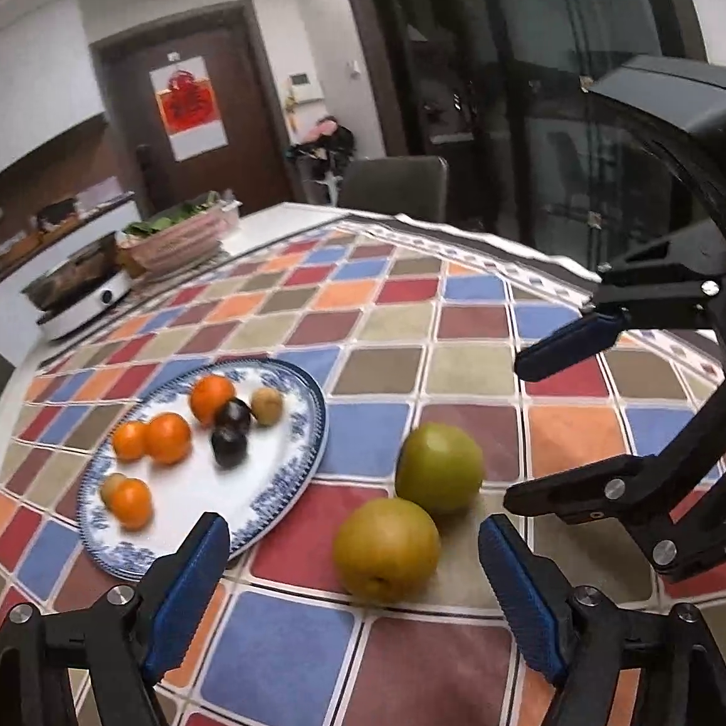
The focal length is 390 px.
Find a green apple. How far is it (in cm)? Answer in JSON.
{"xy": [440, 467], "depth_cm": 17.7}
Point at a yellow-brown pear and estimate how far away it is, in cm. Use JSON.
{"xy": [385, 547], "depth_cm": 15.0}
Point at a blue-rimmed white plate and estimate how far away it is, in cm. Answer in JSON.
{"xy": [207, 492], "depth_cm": 24.8}
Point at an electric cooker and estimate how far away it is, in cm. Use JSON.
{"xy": [75, 298], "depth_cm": 62.1}
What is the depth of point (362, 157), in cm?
183.7
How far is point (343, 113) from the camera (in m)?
1.71
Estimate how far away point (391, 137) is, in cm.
156.2
